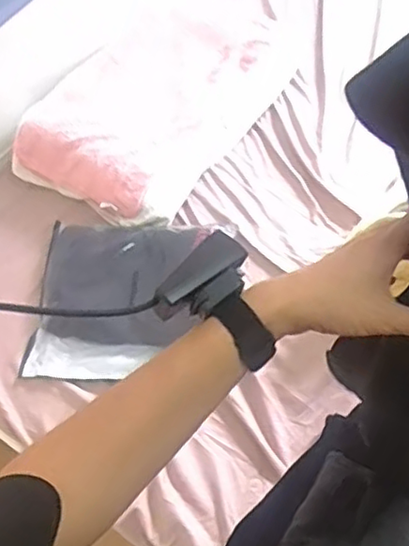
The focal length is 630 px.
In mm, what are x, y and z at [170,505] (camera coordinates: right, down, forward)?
(-57, 381, 1017)

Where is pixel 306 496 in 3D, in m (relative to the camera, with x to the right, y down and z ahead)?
(0.157, 0.346, 0.948)

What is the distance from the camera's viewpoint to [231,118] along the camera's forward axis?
1.46 meters

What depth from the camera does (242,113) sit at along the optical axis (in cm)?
146.9

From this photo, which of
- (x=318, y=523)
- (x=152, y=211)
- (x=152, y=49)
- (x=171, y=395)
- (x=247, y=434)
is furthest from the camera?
(x=152, y=49)

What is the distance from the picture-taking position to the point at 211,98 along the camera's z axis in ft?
4.80

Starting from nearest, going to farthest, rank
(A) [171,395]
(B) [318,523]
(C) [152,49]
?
(A) [171,395]
(B) [318,523]
(C) [152,49]

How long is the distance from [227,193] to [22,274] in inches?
18.26

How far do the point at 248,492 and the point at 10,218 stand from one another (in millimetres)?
802

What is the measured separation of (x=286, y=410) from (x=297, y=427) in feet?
0.12

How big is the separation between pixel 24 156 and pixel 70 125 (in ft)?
0.37

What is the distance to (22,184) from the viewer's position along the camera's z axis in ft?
4.74

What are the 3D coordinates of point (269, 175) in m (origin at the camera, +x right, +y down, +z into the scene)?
(0.145, -0.212, 1.418)

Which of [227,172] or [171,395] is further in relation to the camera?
[227,172]

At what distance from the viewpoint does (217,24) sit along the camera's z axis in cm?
151.0

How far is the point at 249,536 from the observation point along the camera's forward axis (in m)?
0.95

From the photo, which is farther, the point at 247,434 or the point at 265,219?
the point at 265,219

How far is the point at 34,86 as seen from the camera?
1.42 meters

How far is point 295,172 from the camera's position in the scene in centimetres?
142.1

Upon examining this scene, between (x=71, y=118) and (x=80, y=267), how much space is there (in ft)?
0.99

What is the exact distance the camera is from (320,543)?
0.88m

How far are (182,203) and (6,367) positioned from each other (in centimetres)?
48.4
